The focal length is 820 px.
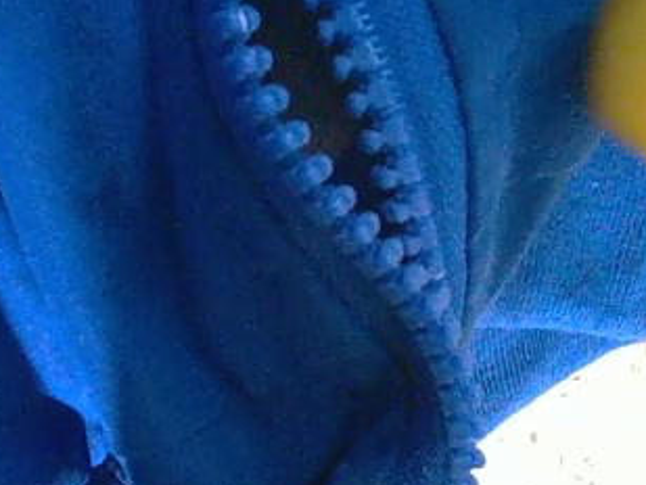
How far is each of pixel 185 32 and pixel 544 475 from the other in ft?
0.531

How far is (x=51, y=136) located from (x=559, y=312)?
0.366ft

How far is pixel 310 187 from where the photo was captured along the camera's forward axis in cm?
8.7

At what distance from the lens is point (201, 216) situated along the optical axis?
0.096 meters

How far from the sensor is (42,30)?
9.2 cm

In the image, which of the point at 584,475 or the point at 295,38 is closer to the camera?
the point at 295,38

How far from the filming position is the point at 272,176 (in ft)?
0.289

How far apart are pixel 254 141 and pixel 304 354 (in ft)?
0.088

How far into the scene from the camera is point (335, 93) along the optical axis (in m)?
0.097

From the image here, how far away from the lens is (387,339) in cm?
9.3

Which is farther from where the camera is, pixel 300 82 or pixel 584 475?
pixel 584 475

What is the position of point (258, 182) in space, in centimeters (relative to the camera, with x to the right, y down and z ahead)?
(-0.7, -0.7, 9.1)

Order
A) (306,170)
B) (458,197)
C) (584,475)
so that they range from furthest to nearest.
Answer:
(584,475) > (458,197) > (306,170)

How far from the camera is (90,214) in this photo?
0.322 ft

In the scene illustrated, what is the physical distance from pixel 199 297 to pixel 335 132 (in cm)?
2.6

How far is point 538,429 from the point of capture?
204 millimetres

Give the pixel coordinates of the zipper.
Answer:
(320, 159)

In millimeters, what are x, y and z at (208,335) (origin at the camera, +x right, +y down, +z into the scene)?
(-14, 12, 102)
